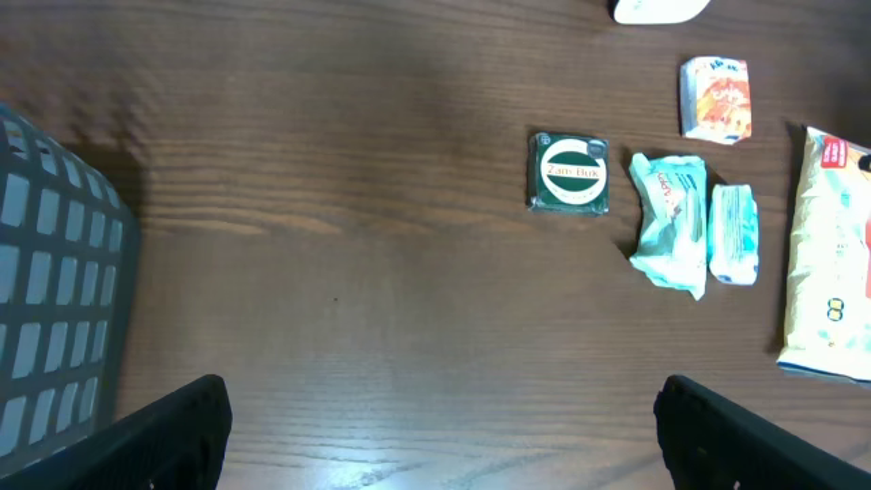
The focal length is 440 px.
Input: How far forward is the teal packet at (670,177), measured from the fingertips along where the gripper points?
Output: Projected onto the approach axis, the distance from the fingertips to the teal packet at (670,177) comes to 11.3 in.
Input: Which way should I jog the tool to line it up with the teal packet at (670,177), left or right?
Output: Relative to the gripper, the teal packet at (670,177) is on the right.
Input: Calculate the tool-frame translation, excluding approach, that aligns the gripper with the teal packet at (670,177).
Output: To line the gripper up with the teal packet at (670,177) in its own frame, it should move 7.6 in to the right and 1.5 in down.
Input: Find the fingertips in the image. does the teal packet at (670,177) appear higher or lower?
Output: In the image, the teal packet at (670,177) appears higher than the fingertips.
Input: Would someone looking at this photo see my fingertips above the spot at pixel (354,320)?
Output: No.
